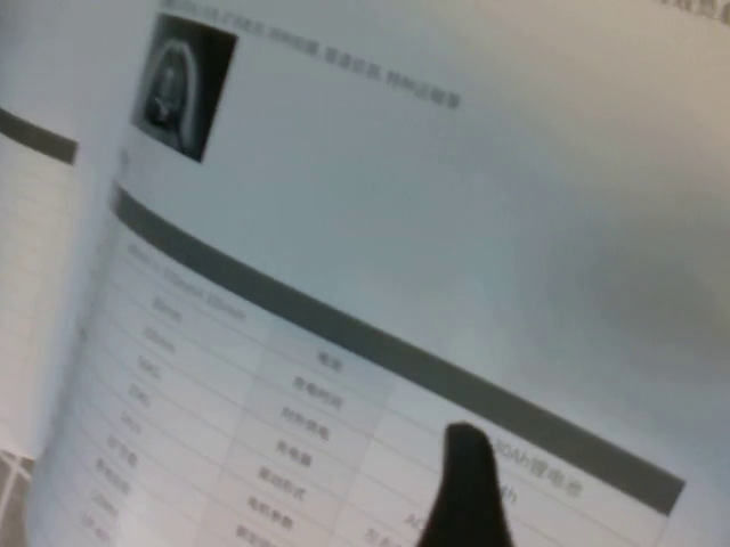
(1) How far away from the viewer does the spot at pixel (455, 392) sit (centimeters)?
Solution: ~16.5 cm
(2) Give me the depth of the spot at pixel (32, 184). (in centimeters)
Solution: ~23.4 cm
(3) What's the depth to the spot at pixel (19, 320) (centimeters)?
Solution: ~23.9 cm
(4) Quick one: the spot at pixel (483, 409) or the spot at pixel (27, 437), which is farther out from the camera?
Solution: The spot at pixel (27, 437)
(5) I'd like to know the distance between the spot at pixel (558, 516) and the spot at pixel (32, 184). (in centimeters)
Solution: ~19.4 cm
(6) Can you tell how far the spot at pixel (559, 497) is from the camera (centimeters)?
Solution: ~15.7 cm
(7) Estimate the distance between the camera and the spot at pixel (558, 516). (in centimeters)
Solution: ~15.7 cm
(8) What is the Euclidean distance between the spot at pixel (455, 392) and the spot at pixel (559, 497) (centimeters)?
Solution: ~3.2 cm
